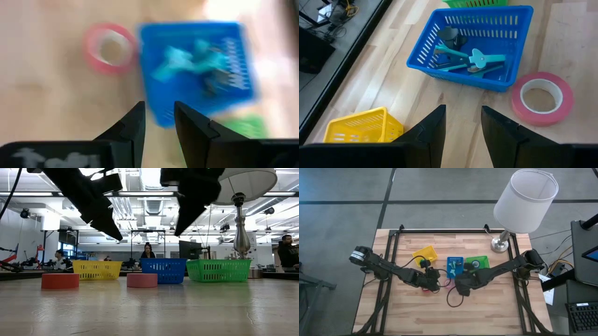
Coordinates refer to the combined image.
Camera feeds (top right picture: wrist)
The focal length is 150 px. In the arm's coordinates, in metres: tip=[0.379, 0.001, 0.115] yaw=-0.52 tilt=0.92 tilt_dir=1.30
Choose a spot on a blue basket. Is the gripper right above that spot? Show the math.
Blue basket: at (486, 81)
Spot straight below the gripper: (483, 140)
Gap right in the picture ≈ 0.017 m
Gap up in the picture ≈ 0.053 m
Picture right, in the arm's axes = (cos(yaw), sin(yaw)) = (cos(-0.52), sin(-0.52)) = (0.868, -0.497)
Picture up, in the arm's axes = (-sin(yaw), cos(yaw)) = (0.497, 0.868)
Move = gap right × picture right + gap up × picture up = 0.017 × (0.868, -0.497) + 0.053 × (0.497, 0.868) = (0.041, 0.038) m
Target = tip + move = (0.379, 0.001) + (0.041, 0.038) = (0.420, 0.039) m
Length of the move = √(0.041² + 0.038²) = 0.056 m
Lined up (within 0.02 m)? 0.056 ≥ 0.02, so no
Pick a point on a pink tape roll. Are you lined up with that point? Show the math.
Pink tape roll: at (542, 98)
Spot straight below the gripper: (483, 140)
Gap right in the picture ≈ 0.081 m
Gap up in the picture ≈ 0.045 m
Picture right, in the arm's axes = (cos(yaw), sin(yaw)) = (cos(-0.52), sin(-0.52)) = (0.868, -0.497)
Picture up, in the arm's axes = (-sin(yaw), cos(yaw)) = (0.497, 0.868)
Move = gap right × picture right + gap up × picture up = 0.081 × (0.868, -0.497) + 0.045 × (0.497, 0.868) = (0.093, -0.001) m
Target = tip + move = (0.379, 0.001) + (0.093, -0.001) = (0.472, 0.000) m
Length of the move = √(0.093² + (-0.001)²) = 0.093 m
Lined up (within 0.02 m)? 0.093 ≥ 0.02, so no
